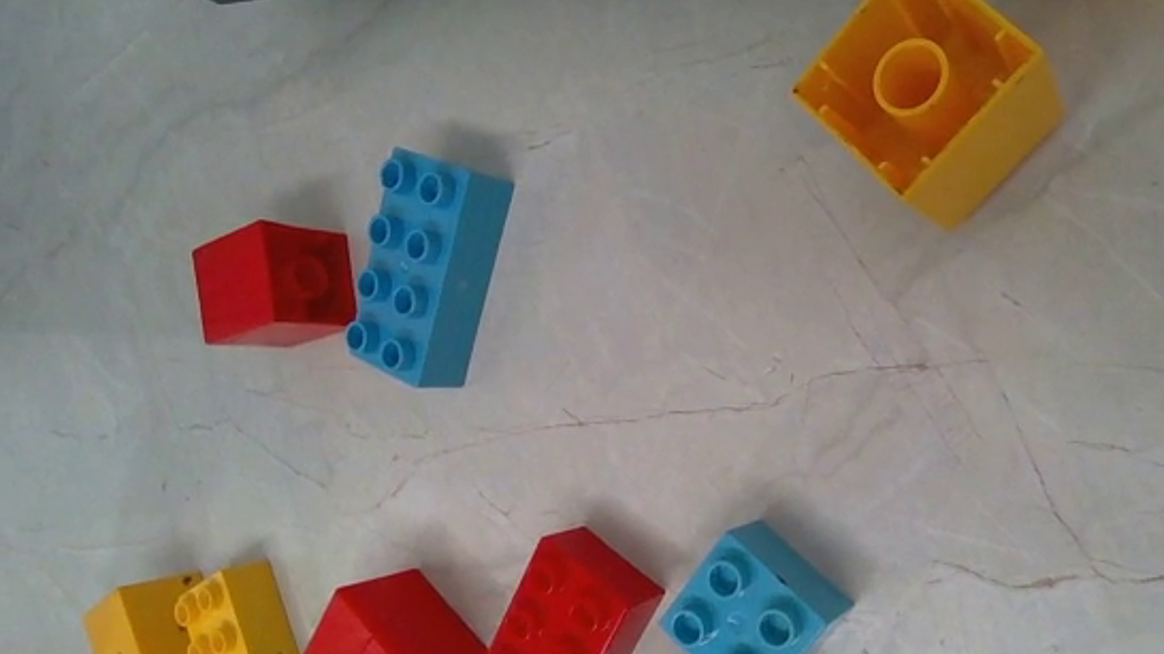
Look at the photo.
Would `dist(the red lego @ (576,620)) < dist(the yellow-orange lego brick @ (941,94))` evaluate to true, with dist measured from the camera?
no

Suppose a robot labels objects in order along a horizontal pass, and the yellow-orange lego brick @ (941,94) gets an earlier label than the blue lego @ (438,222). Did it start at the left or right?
right

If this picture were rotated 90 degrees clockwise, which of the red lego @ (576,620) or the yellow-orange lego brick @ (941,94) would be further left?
the red lego

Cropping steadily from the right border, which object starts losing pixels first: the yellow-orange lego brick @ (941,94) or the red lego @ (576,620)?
the yellow-orange lego brick

